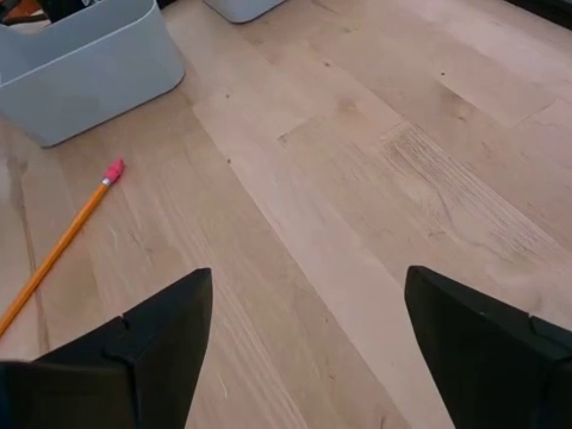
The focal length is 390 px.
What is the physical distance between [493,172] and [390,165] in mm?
71

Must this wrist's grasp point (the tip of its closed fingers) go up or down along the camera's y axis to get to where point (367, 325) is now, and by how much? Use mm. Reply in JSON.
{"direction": "down", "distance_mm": 50}

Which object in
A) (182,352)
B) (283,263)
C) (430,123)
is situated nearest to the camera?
(182,352)

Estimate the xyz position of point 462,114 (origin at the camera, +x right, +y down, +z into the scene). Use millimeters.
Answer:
(139, -78, 308)

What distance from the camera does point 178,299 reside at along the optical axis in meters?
0.081

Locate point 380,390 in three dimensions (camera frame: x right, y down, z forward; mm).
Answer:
(54, 100, 220)

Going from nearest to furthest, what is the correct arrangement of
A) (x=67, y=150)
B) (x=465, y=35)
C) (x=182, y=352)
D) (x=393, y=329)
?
(x=182, y=352) → (x=393, y=329) → (x=465, y=35) → (x=67, y=150)

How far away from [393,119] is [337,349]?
19.0cm

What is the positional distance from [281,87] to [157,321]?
33.3cm

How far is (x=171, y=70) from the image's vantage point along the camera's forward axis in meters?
0.385

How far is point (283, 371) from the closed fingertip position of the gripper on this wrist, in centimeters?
14.9

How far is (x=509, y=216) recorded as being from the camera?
0.258m

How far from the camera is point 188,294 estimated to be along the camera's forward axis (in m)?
0.083

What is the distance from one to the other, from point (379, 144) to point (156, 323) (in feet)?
0.889

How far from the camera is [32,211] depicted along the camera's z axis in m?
0.355

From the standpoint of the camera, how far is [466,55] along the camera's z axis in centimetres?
34.0

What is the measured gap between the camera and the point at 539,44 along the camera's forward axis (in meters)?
0.328

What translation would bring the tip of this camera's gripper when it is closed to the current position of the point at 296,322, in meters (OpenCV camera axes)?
(0.000, 0.051, 0.141)

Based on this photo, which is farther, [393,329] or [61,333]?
[61,333]

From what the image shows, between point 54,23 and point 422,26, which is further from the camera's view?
point 54,23

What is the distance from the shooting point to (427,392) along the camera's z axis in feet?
0.705

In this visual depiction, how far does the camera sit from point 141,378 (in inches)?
2.39

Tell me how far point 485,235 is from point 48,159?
0.409m

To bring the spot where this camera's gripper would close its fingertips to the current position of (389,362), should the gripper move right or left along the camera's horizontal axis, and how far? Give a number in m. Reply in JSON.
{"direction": "right", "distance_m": 0.054}

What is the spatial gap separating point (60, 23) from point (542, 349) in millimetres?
525

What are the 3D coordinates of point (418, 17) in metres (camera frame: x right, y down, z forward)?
(0.129, -0.193, 0.380)
